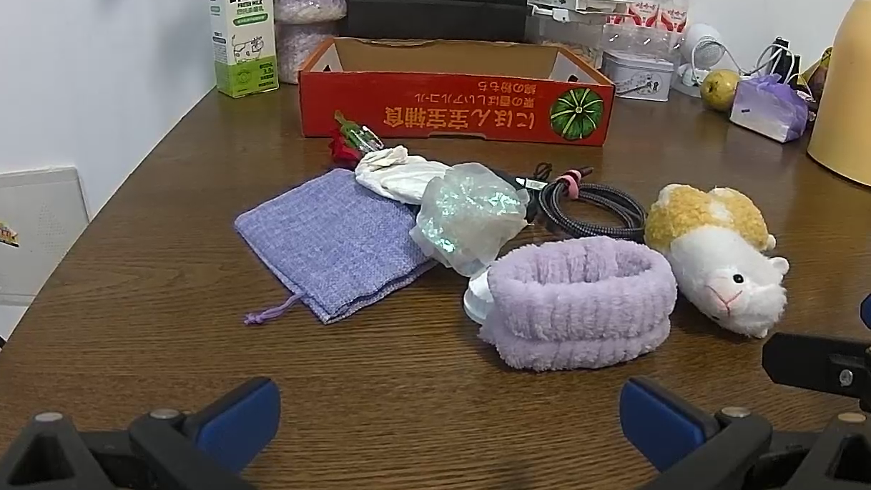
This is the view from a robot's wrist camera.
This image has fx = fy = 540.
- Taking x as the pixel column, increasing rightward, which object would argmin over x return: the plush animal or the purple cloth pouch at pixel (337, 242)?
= the purple cloth pouch
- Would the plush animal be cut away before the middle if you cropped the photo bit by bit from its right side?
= yes
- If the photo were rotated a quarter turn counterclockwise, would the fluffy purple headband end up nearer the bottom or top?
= top
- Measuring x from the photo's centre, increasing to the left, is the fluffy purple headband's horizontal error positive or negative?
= negative
